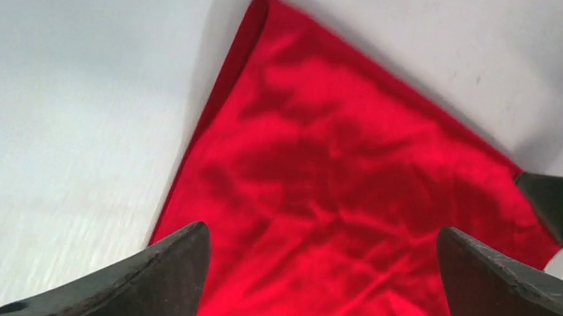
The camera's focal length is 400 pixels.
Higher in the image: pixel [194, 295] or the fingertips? The fingertips
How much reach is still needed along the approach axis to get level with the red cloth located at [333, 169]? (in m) 0.086 meters
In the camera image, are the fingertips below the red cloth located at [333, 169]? Yep
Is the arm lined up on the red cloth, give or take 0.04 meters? Nope
